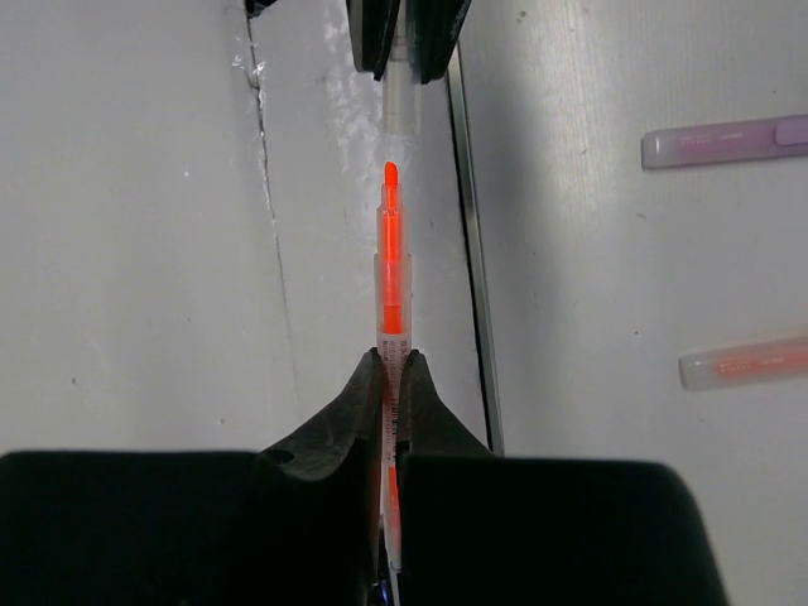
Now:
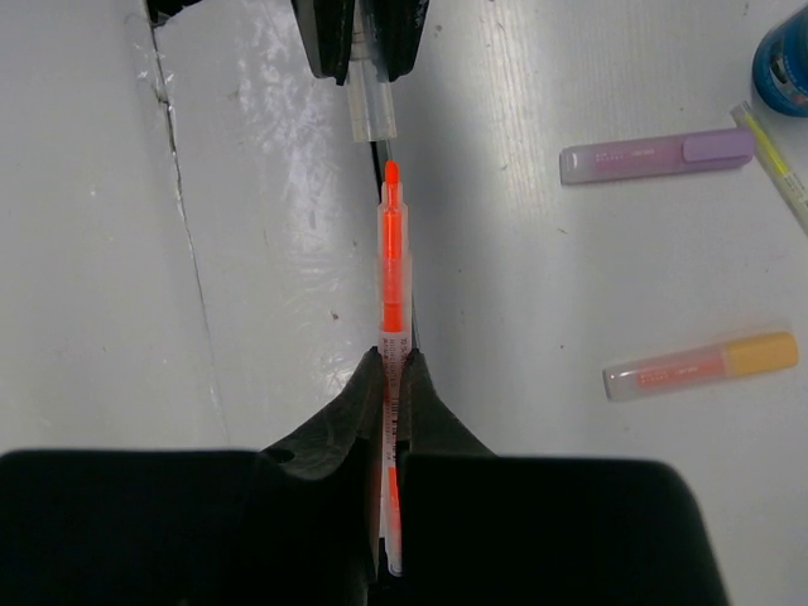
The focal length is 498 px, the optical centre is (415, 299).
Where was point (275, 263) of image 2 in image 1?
[353, 241]
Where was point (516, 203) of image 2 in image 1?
[595, 187]
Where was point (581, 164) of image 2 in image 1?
[664, 148]
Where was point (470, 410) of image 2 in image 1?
[539, 394]
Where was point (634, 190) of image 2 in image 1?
[719, 175]
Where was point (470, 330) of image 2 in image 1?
[543, 313]
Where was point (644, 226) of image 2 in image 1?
[729, 212]
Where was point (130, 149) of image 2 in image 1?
[222, 131]
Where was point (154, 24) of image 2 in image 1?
[250, 15]
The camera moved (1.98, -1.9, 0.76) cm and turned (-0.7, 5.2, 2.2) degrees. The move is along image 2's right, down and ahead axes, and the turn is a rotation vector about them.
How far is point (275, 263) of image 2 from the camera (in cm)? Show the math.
Same point in image 1: (353, 241)
Lens distortion: small
With the camera's turn undone = (353, 241) rotated by (0.7, -5.2, -2.2) degrees = (304, 237)
Disparity in x = 304 - 275 = 29 px
Pixels from centre = 304 - 415 = -111 px
Depth = (focal length × move right - pixels from centre × move ahead) / disparity = (498 × 1.98 - (-111) × 0.76) / 29 = (986.04 - (-84.36)) / 29 = 1070.4 / 29 = 36.9 cm
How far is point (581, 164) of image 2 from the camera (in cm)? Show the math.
Same point in image 1: (664, 148)
Lens distortion: small
With the camera's turn undone = (664, 148) rotated by (0.7, -5.2, -2.2) degrees = (605, 139)
Disparity in y = 139 - 164 = -25 px
Pixels from centre = 139 - 299 = -160 px
Depth = (focal length × move down - pixels from centre × move ahead) / disparity = (498 × (-1.9) - (-160) × 0.76) / (-25) = (-946.2 - (-121.6)) / (-25) = -824.6 / (-25) = 33.0 cm
